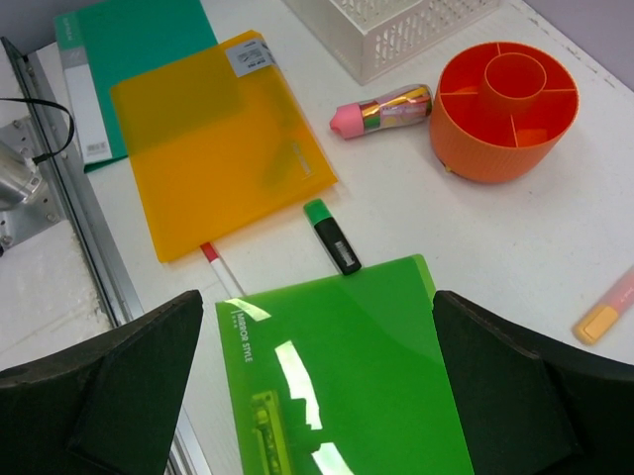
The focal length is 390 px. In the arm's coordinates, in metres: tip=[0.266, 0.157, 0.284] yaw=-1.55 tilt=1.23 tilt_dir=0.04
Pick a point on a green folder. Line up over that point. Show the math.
Green folder: at (340, 388)
Spot straight below the gripper: (339, 364)
Gap right in the image ~ -0.001 m
Gap up in the image ~ -0.025 m
Image right, in the arm's axes = (cos(yaw), sin(yaw)) = (cos(-1.55), sin(-1.55)) = (0.021, -1.000)
Image up, in the arm's axes = (-sin(yaw), cos(yaw)) = (1.000, 0.021)
Move = gap right * image right + gap up * image up = -0.001 * (0.021, -1.000) + (-0.025) * (1.000, 0.021) = (-0.025, 0.000) m
Target = tip + move = (0.266, 0.157) + (-0.025, 0.000) = (0.241, 0.157) m
Length of the move = sqrt((-0.025)**2 + 0.000**2) = 0.025 m
Lined up before moving (within 0.02 m)? 0.025 >= 0.02, so no
